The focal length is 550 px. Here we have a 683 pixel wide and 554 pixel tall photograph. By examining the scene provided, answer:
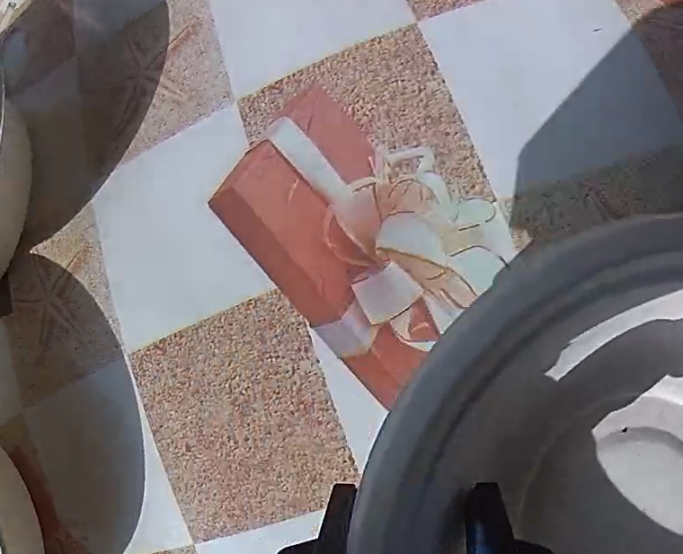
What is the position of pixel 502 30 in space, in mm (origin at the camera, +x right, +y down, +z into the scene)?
(44, -73, 145)

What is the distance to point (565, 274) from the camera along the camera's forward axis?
9.8 centimetres

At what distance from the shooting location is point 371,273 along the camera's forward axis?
0.480 feet

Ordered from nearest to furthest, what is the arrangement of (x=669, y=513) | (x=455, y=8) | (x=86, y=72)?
(x=669, y=513) < (x=455, y=8) < (x=86, y=72)

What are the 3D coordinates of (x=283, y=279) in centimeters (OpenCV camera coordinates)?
(-1.6, 0.1, 15.3)

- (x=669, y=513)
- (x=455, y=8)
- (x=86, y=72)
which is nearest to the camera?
(x=669, y=513)

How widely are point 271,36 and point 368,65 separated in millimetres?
35

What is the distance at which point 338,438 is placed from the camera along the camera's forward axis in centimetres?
14.3

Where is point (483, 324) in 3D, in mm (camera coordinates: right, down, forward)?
(26, 9, 99)

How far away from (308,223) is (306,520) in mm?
82

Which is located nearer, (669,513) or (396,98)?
(669,513)

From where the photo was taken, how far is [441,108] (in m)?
0.147

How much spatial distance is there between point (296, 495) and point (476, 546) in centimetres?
6.6

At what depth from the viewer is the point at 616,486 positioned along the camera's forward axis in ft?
0.401

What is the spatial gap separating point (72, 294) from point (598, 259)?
16.0 centimetres

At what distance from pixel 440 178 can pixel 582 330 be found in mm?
57

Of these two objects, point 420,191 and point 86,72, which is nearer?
point 420,191

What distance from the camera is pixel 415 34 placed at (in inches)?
5.99

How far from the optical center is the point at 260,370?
0.151 m

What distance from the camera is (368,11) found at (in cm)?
15.7

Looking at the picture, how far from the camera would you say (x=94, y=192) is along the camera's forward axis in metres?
0.176

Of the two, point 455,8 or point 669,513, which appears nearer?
point 669,513

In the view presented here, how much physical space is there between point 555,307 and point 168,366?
112 millimetres
